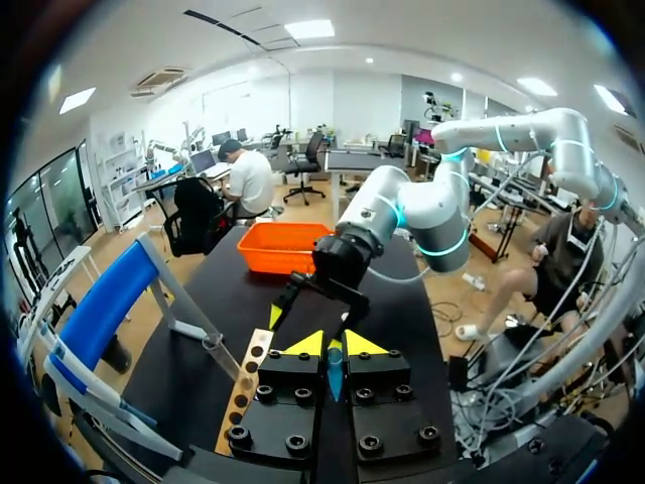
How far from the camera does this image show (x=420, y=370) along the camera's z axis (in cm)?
35.3

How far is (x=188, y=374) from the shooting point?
31.7 centimetres

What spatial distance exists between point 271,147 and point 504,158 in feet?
13.913

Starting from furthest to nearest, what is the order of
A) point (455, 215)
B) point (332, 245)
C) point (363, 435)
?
point (455, 215) > point (332, 245) > point (363, 435)

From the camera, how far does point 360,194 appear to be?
0.390 m

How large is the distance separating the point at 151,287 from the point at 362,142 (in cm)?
372.7

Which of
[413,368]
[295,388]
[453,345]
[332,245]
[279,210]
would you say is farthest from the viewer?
[279,210]

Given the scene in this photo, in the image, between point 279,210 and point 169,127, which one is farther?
point 169,127

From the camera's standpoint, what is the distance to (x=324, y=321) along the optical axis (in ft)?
1.527

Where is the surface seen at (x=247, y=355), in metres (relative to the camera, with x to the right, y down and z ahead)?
(-0.138, 0.166, 0.298)

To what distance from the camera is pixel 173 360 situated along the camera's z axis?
1.098 ft

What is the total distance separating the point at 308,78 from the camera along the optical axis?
12.172ft

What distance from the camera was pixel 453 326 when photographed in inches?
50.27

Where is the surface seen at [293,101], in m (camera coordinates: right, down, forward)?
(-0.925, -3.572, 4.074)

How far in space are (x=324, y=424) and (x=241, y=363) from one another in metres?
0.202

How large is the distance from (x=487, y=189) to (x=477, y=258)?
0.748 metres

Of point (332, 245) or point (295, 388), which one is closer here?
point (295, 388)

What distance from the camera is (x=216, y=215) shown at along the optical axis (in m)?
1.223

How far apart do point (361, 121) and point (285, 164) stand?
2.559m

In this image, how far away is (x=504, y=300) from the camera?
1.006m

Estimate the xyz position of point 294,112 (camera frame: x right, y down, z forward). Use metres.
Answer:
(-0.904, -3.320, 4.228)

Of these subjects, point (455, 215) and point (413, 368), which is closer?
point (455, 215)

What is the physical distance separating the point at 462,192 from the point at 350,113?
16.103 ft
